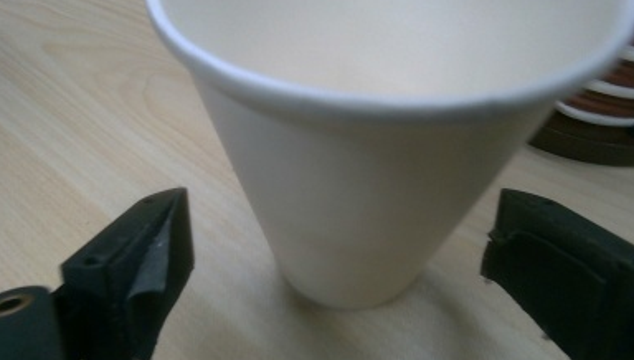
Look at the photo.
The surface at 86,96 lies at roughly 0.187 metres from the camera.
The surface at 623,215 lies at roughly 0.132 metres from the camera.
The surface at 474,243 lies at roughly 0.127 metres from the camera.
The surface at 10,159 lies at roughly 0.160 metres from the camera.
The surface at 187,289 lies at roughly 0.120 metres from the camera.
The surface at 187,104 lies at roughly 0.180 metres from the camera.
